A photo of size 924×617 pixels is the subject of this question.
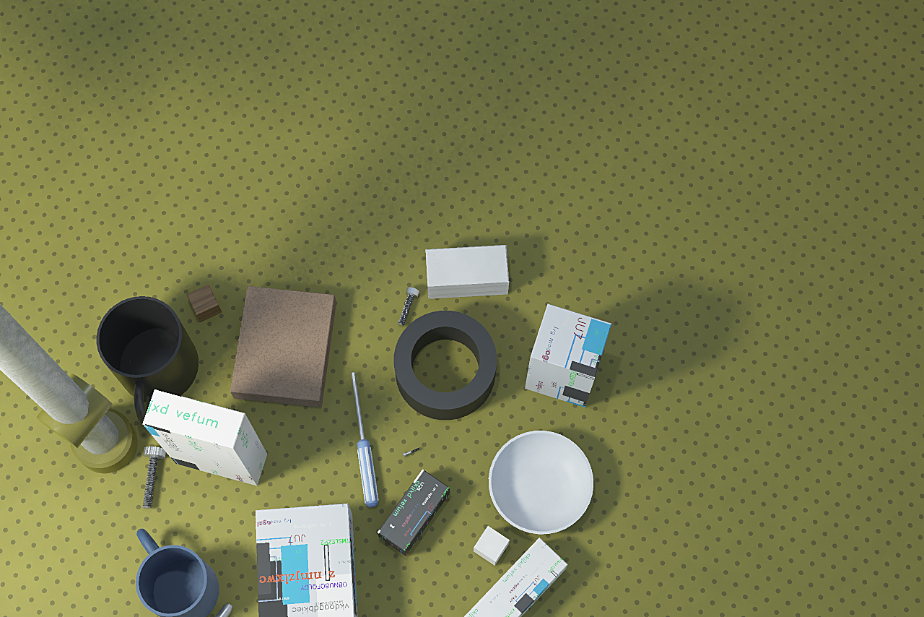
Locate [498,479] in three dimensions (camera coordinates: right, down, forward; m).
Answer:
(0.040, 0.188, 1.577)

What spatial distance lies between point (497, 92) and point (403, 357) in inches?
14.60

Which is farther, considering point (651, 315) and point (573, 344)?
point (651, 315)

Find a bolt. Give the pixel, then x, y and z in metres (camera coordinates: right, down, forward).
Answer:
(408, 303), at (-0.062, -0.005, 1.646)

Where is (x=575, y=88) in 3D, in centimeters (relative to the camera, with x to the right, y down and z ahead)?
(13.8, -26.8, 174.7)

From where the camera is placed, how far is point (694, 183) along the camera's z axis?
1.708 m

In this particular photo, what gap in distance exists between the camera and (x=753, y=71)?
1755 millimetres

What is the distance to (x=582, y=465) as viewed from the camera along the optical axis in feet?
5.174

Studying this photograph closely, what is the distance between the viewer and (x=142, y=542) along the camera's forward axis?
1.497m

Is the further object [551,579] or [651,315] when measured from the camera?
[651,315]

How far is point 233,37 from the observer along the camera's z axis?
5.797 ft

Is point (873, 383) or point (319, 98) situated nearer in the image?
point (873, 383)

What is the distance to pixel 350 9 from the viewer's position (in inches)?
70.09

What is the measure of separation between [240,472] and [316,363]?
0.499 ft

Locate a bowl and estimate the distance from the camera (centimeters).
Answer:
(541,482), 158.7 centimeters

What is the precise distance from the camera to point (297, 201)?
1698 millimetres

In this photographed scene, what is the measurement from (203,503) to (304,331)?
21.9 cm

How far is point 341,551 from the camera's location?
150.1cm

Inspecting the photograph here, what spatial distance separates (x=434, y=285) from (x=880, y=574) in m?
0.581
